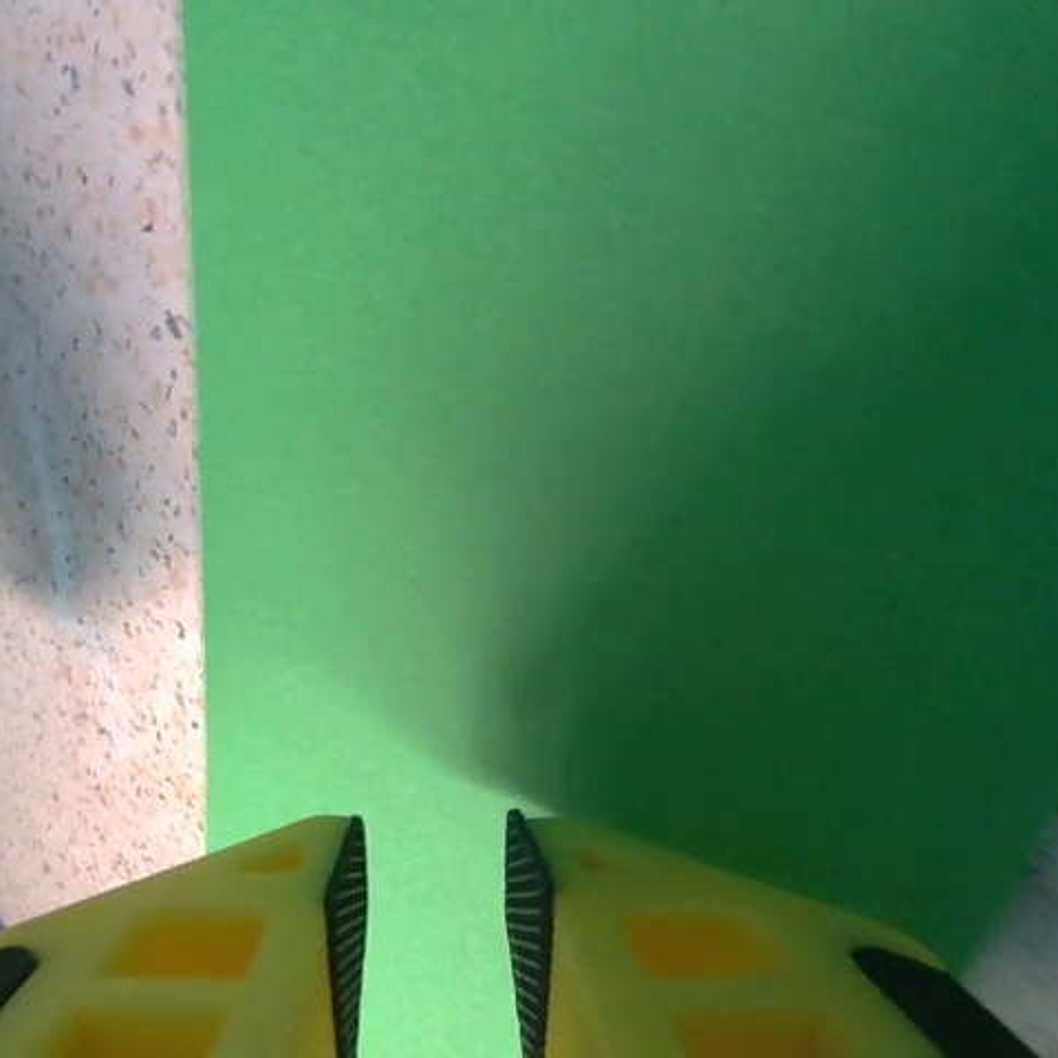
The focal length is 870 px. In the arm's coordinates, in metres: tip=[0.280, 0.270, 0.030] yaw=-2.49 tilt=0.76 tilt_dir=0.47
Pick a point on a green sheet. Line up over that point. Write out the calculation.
Green sheet: pixel (664, 358)
Where the gripper would land: (538, 783)
Gap right in the image: about 0.013 m
Gap up in the image: about 0.052 m
Image right, in the arm's axes = (cos(yaw), sin(yaw)) = (cos(-2.49), sin(-2.49)) = (-0.795, -0.606)
Image up, in the arm's axes = (-sin(yaw), cos(yaw)) = (0.606, -0.795)
Move = gap right * image right + gap up * image up = 0.013 * (-0.795, -0.606) + 0.052 * (0.606, -0.795) = (0.021, -0.049) m
Target = tip + move = (0.280, 0.270) + (0.021, -0.049) = (0.301, 0.221) m
Distance to move = sqrt(0.021^2 + (-0.049)^2) = 0.053 m
Lined up before the move (within 0.02 m)? 0.053 >= 0.02, so no
